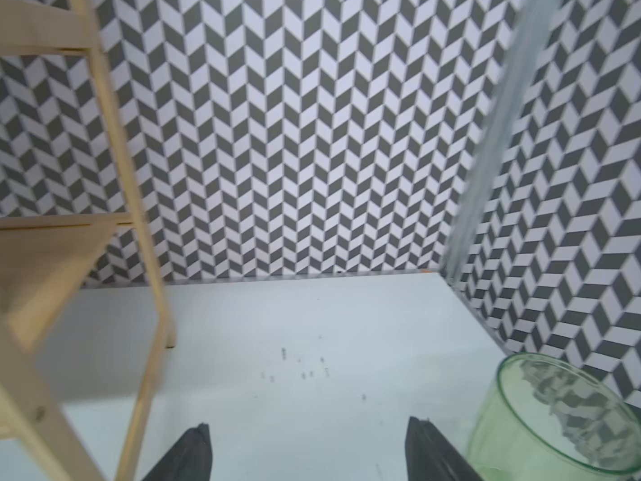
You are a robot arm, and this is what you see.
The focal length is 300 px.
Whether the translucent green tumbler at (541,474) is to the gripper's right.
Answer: yep
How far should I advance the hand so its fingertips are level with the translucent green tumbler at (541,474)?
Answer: 54 mm
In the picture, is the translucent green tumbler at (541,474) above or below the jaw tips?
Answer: below
